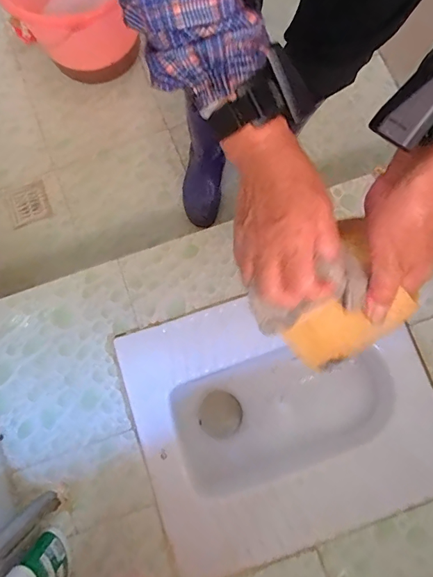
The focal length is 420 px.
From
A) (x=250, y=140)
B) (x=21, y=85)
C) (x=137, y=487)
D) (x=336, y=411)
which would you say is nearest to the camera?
(x=250, y=140)

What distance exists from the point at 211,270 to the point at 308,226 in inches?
19.09

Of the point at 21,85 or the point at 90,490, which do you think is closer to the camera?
the point at 90,490

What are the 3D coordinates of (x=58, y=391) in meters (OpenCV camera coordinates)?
(-0.282, 0.180, 0.767)

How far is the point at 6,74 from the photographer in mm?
956

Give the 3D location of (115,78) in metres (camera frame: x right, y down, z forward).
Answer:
(-0.250, -0.518, 0.982)

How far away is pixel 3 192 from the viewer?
3.123 feet

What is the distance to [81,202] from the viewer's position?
969 millimetres

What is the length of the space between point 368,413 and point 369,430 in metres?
0.029

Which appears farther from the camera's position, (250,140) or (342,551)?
(342,551)

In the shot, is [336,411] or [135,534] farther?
[336,411]

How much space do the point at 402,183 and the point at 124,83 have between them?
34.96 inches

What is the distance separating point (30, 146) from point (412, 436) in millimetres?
1013

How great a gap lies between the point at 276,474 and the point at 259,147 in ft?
2.161

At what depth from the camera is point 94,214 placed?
3.176 ft

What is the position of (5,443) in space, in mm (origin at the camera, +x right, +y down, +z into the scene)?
(-363, 263, 750)

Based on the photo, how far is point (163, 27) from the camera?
0.914 feet

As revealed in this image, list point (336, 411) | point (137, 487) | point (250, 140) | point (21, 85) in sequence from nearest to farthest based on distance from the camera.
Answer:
point (250, 140) < point (137, 487) < point (336, 411) < point (21, 85)

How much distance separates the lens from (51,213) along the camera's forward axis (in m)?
0.960

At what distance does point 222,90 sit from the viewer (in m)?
0.304

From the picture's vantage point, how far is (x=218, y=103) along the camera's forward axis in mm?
311

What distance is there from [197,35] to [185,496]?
0.711 meters

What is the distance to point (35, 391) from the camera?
76.2 centimetres
